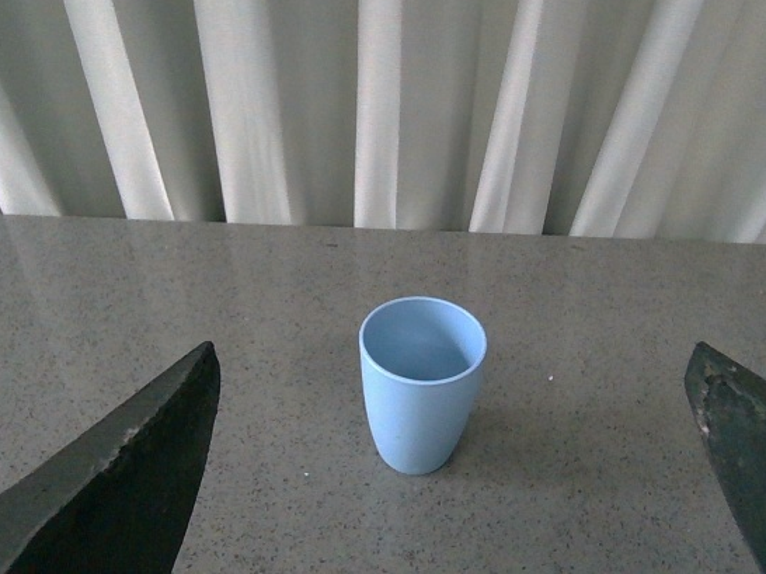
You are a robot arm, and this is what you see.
> Let me know the length of the cup.
That's around 118 mm.
> How wide do my fingers need to spread to hold the cup?
That'd be about 70 mm.
> Camera distance of the cup?
The depth is 395 mm.
